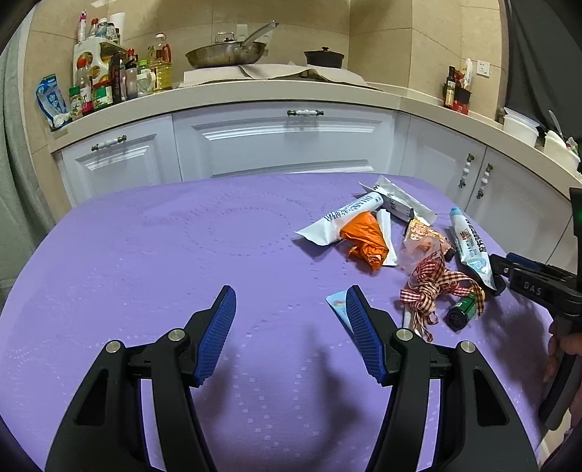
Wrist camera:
From the camera's viewpoint, the farther of pixel (202, 299) and pixel (168, 72) is pixel (168, 72).
From the lens, pixel (234, 353) is about 15.3 cm away.
In the depth comparison of pixel (210, 184) and pixel (206, 347), the closer one is pixel (206, 347).
The estimated depth of pixel (423, 94) from the camera is 78.7 cm.
Along the camera's viewing axis, pixel (332, 305) is 19.0 cm out.
The distance from pixel (210, 184) to pixel (202, 299) is 24.3 cm.
